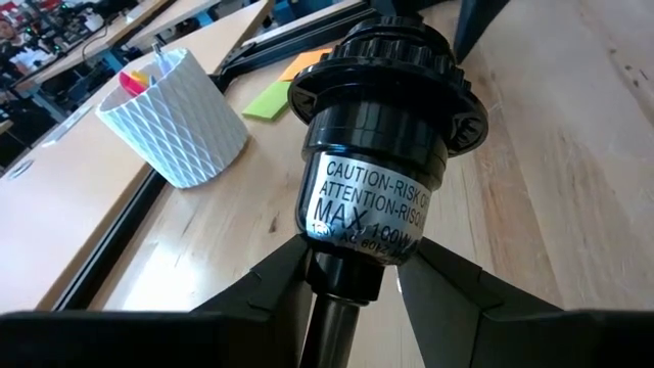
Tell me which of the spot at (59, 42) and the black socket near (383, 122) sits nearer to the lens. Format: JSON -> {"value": "black socket near (383, 122)"}
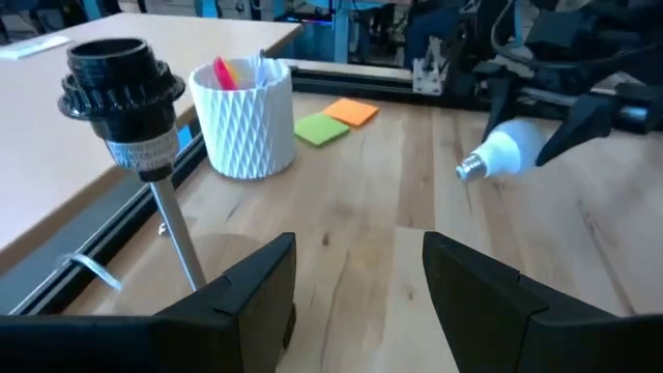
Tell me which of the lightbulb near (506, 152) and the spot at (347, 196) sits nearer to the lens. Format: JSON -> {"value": "lightbulb near (506, 152)"}
